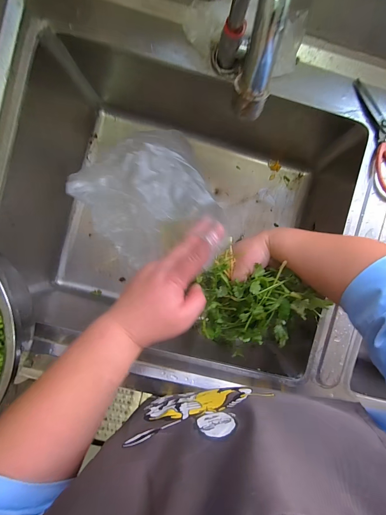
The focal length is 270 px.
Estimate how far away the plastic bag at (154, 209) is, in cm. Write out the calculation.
Opposite edges: (93, 230), (196, 166)
True span ~ 15.2 cm
Span in pixels = sqrt((196 - 93)**2 + (230 - 166)**2) = 121 px
Depth = focal length * true span / span in pixels = 270 * 15.2 / 121 = 33.9 cm
